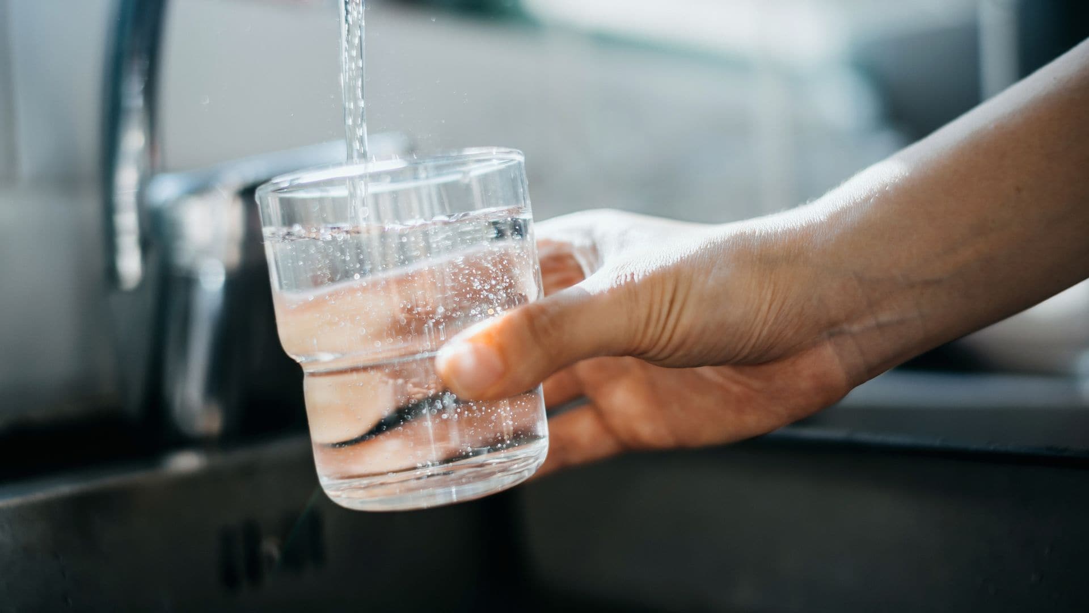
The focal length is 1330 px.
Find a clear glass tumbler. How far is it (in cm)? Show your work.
Pixel: (404, 319)
Edge pixels: (388, 162), (421, 505)
Size in the image = sqrt((421 - 388)**2 + (505 - 162)**2) = 345 px
True size ~ 9.7 cm
Distance = focal length * true size / size in the image = 1330 * 9.7 / 345 = 37.4 cm
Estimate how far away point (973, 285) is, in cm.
44.6
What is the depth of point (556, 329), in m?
0.370
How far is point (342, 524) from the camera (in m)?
0.530
